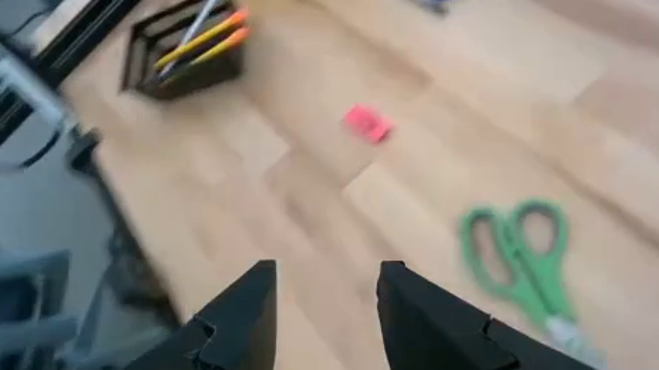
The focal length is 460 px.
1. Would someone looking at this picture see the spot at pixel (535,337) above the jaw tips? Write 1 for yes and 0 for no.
0
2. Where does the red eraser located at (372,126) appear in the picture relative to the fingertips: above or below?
above
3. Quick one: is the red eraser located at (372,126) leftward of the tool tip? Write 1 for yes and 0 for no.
0
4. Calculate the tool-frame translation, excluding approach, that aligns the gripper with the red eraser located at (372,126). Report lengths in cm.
right: 6.8 centimetres / down: 3.1 centimetres
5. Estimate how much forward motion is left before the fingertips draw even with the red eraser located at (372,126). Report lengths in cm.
around 33.5 centimetres
